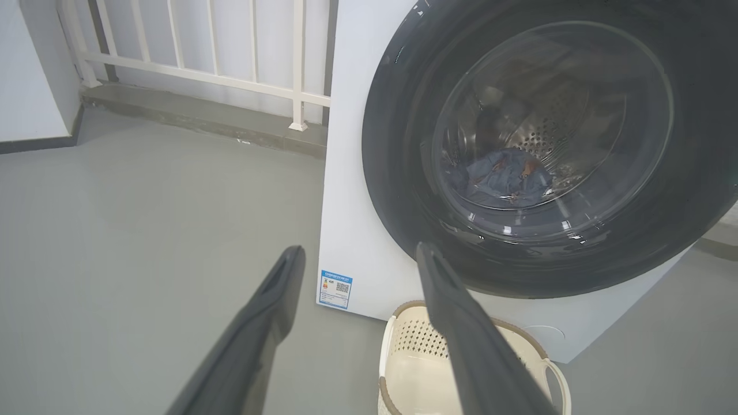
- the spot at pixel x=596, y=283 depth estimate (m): 0.39
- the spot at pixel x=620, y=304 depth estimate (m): 0.47
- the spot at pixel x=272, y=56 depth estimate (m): 1.02
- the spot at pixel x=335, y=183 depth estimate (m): 0.44
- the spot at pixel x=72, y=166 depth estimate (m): 0.90
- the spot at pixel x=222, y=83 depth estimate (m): 1.10
